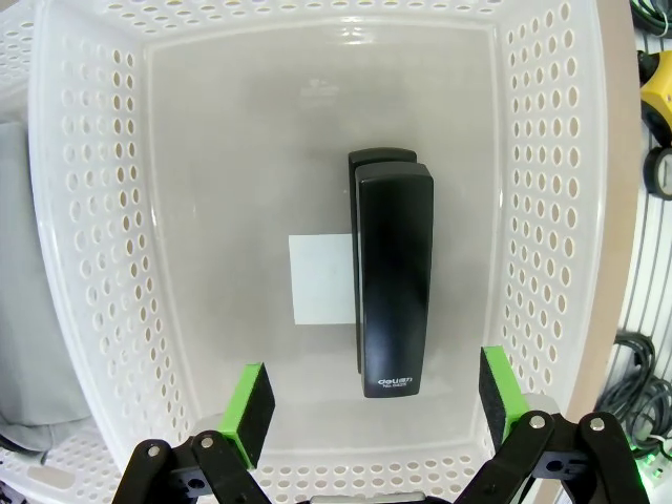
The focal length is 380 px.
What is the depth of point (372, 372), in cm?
16.9
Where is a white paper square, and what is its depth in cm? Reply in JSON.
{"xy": [320, 277], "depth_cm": 20.0}
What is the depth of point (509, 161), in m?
0.179
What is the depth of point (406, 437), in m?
0.227
